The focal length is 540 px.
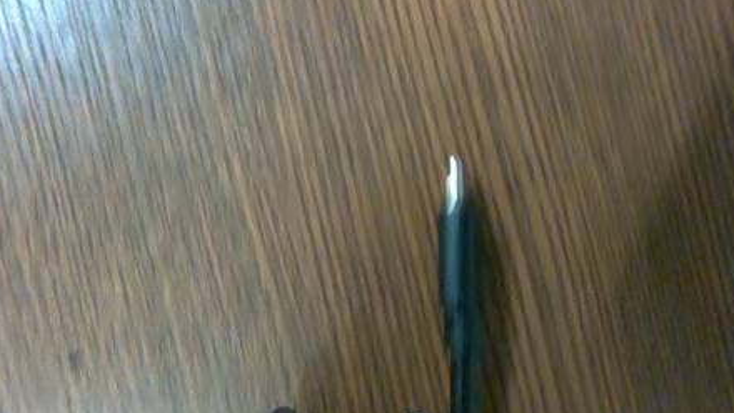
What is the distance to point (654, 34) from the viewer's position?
0.343 ft

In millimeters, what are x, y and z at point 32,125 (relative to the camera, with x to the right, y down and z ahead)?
(-64, -15, 102)

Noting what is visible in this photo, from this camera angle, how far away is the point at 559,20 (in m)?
0.105

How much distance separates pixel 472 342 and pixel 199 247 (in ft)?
0.177

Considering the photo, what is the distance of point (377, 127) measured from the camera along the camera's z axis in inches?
4.04

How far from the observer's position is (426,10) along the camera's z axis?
0.343 feet

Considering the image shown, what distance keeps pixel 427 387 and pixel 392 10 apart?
2.79 inches

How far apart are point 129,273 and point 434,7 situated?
76 mm

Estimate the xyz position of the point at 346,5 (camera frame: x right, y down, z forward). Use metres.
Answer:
(-0.004, -0.038, 0.105)

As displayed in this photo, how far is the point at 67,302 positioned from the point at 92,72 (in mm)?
44

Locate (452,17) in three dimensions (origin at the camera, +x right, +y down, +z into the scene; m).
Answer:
(0.016, -0.035, 0.104)

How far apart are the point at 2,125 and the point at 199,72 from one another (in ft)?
0.129

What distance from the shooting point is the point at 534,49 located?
104 mm

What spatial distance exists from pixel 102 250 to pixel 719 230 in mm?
116

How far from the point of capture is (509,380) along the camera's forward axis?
0.325ft

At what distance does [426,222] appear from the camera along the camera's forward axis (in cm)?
10.1

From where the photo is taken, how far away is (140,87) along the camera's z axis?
0.338 feet

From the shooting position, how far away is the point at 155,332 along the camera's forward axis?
0.099 meters
